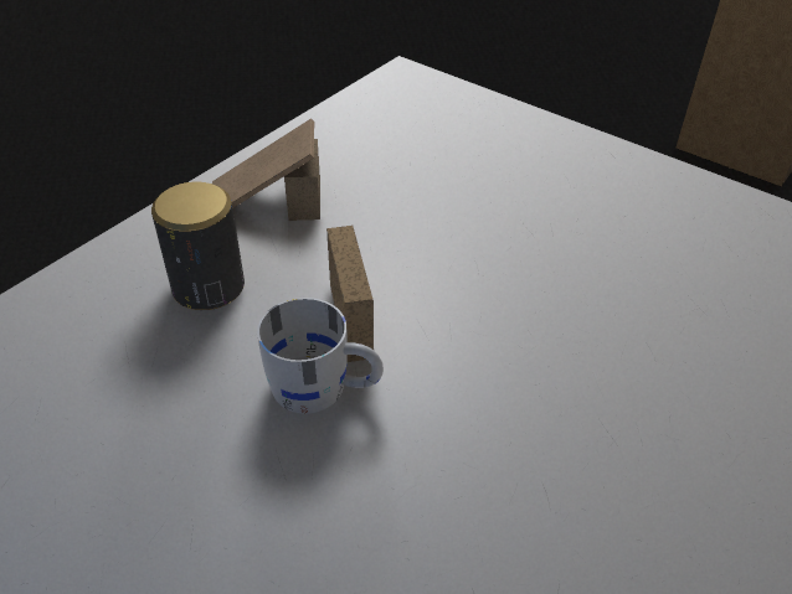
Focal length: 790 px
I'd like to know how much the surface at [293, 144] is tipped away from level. 34 degrees
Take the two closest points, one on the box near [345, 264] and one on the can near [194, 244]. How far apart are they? 88 mm
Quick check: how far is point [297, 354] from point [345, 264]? 96 mm
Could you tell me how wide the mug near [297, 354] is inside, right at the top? 72 mm
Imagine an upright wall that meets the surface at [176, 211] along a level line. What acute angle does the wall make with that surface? 90 degrees
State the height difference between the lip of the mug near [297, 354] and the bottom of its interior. 70 mm
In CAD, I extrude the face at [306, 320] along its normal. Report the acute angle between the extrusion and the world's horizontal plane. 2 degrees
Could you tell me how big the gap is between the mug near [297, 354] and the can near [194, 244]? 97 mm
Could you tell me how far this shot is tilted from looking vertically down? 46 degrees
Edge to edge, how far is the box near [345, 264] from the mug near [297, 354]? 6 mm
